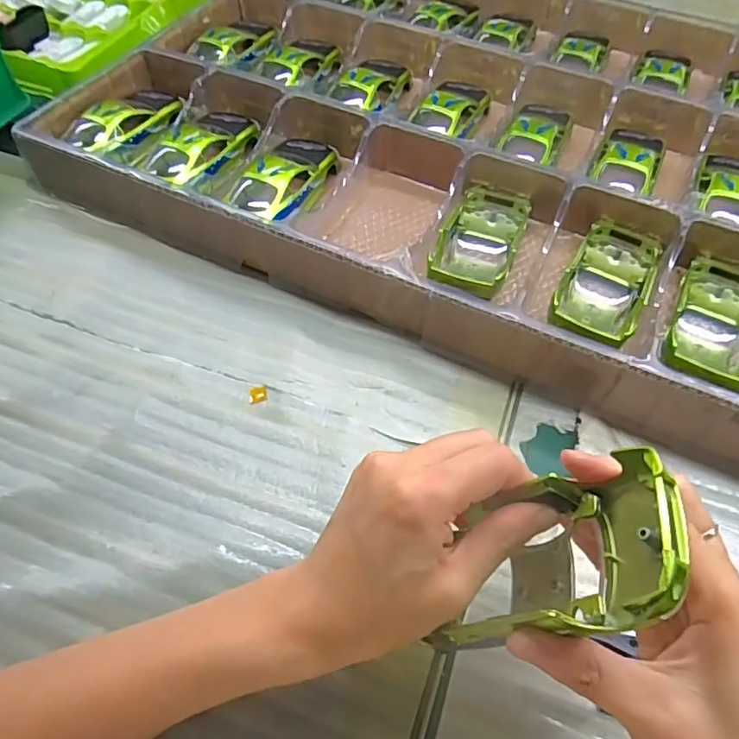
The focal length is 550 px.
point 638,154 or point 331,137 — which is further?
point 331,137

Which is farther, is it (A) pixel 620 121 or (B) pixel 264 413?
(A) pixel 620 121

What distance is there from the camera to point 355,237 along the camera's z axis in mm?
429

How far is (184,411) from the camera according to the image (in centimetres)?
34.7

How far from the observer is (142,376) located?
1.181ft

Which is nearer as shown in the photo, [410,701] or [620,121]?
[410,701]

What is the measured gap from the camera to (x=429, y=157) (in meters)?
0.445

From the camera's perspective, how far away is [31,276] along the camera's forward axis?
412mm

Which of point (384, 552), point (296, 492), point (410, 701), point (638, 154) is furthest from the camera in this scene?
point (638, 154)

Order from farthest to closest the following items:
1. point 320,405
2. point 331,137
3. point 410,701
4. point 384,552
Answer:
point 331,137
point 320,405
point 410,701
point 384,552

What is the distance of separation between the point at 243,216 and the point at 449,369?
17.6 centimetres

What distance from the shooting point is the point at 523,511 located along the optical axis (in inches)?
8.39

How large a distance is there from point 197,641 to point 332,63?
51.7 cm

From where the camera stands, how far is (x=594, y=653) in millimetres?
183

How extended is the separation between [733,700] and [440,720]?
0.132 meters

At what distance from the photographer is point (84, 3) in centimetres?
61.8

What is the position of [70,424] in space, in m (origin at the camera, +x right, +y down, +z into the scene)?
(-0.184, 0.034, 0.341)

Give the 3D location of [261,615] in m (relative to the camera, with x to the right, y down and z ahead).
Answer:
(-0.043, 0.098, 0.221)

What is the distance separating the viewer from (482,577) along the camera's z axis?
20.7 cm

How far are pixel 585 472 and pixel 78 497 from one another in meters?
0.271

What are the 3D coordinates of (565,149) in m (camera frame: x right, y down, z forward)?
(0.177, -0.199, 0.502)

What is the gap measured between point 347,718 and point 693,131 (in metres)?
0.511

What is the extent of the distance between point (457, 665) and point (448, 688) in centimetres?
1.1
